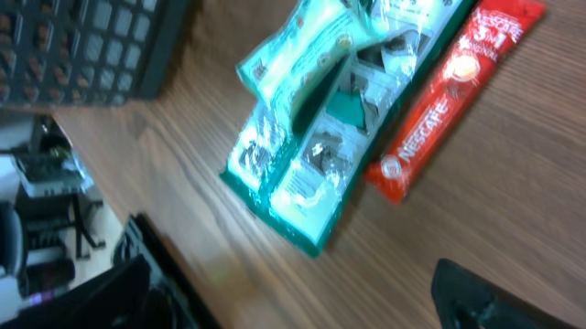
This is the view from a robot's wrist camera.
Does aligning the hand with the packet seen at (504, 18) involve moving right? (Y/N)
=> Y.
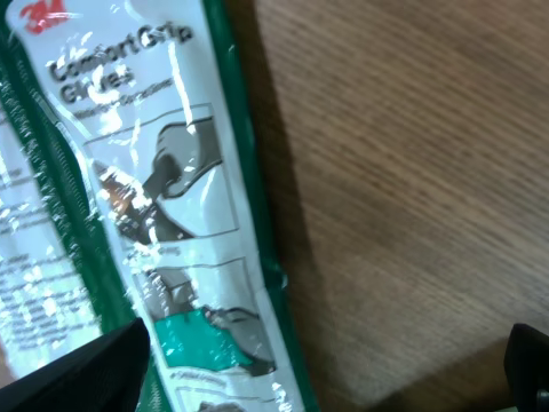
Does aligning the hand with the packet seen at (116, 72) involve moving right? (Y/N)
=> N.
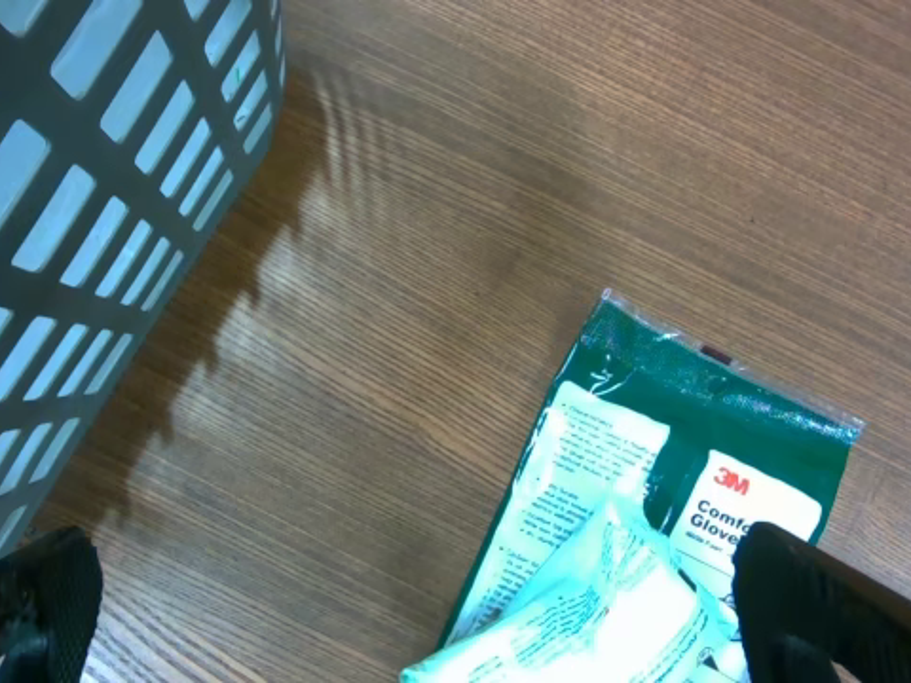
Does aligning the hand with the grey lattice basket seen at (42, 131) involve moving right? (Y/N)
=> N.
